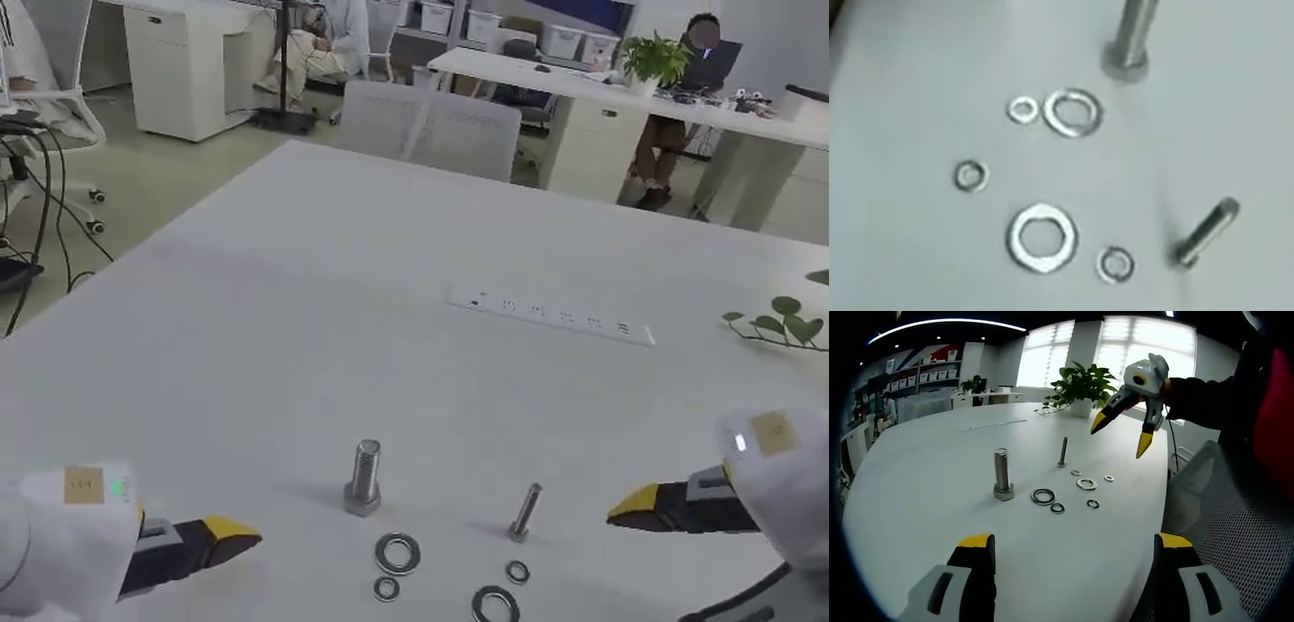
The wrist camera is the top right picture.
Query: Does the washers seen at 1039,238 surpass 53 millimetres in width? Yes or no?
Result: no
